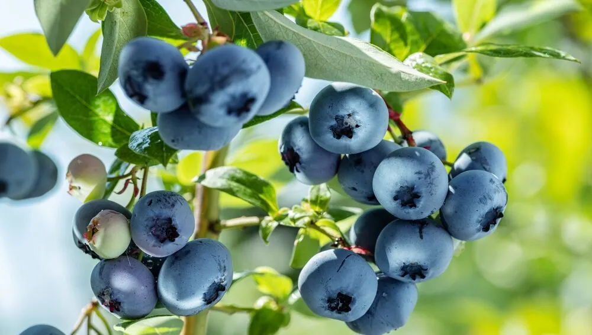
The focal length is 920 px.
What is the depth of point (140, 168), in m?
0.226
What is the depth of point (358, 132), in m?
0.208
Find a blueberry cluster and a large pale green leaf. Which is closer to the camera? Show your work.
Blueberry cluster: at (209, 87), depth ~ 17.2 cm
Large pale green leaf: at (341, 57), depth ~ 19.6 cm
Compare the depths: 17.2 < 19.6
Answer: blueberry cluster
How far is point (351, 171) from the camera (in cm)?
22.5
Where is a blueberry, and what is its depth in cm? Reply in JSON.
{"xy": [227, 86], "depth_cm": 17.2}
